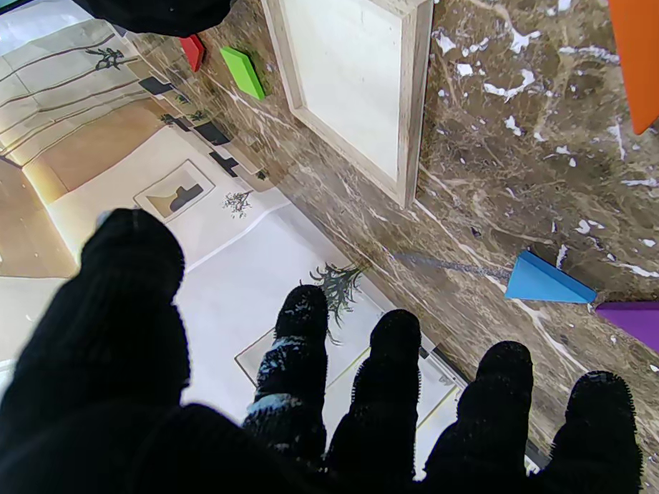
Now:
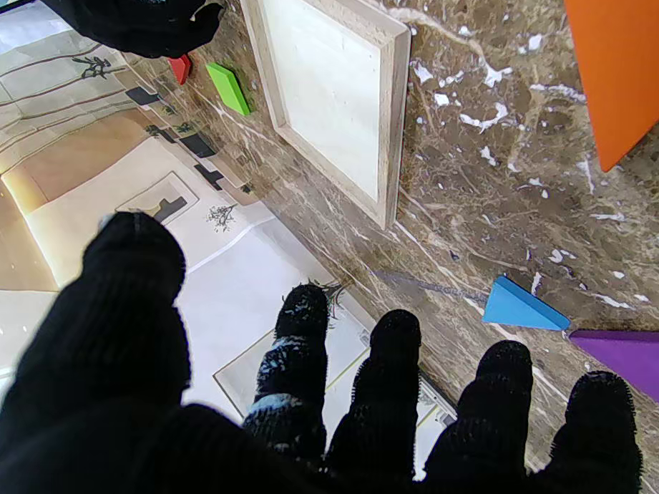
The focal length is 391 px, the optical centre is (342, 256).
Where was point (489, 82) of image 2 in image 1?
[516, 48]
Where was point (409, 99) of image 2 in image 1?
[431, 72]
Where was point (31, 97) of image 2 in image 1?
[48, 90]
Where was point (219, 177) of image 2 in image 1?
[234, 164]
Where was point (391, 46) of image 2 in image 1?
[413, 15]
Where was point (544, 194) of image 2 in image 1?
[571, 162]
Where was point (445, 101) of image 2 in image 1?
[468, 71]
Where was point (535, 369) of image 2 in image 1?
[559, 345]
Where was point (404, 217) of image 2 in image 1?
[424, 195]
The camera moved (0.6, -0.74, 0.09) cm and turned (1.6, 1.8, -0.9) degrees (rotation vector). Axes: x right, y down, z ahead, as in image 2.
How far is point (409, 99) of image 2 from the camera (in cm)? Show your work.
Match in image 1: (431, 72)
Lens distortion: small
Corrected for the turn = (431, 72) rotated by (-1.6, -1.8, 0.9) degrees = (420, 88)
Shift in x = 420 - 409 = 11 px
Pixels from centre = 420 - 342 = 78 px
Depth = (focal length * move right - pixels from centre * move ahead) / shift = (391 * 0.6 - 78 * 0.09) / 11 = (234.6 - 7.02) / 11 = 227.58 / 11 = 20.7 cm
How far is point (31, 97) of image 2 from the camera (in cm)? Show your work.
Match in image 1: (48, 90)
Lens distortion: small
Corrected for the turn = (48, 90) rotated by (-1.6, -1.8, 0.9) degrees = (35, 94)
Shift in x = 35 - 31 = 4 px, too small to triangulate
Estimated depth ≈ 80.4 cm
